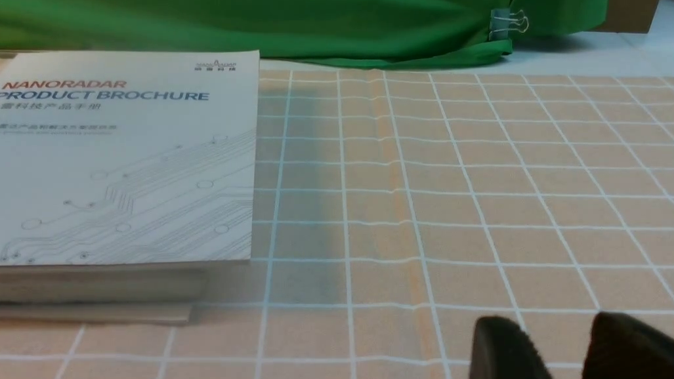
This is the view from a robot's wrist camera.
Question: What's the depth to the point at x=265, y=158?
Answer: 454 millimetres

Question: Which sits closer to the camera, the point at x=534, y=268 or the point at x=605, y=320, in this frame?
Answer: The point at x=605, y=320

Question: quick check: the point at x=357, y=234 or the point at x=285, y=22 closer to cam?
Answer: The point at x=357, y=234

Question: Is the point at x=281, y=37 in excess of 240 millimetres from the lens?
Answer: Yep

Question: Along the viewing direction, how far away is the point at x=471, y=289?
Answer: 337 millimetres

